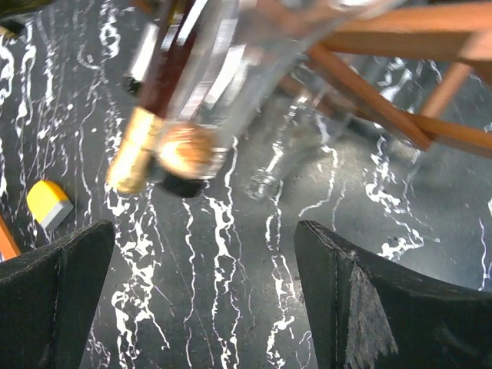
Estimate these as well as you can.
Lining my fingers up with the corked wine bottle seen at x=184, y=18 takes a sideways move of 14 millimetres left.
The approach depth from the fingertips to the corked wine bottle seen at x=184, y=18 is about 132 millimetres.
The distance separating the black cap seen at x=184, y=187 from the fingertips is 20 millimetres.
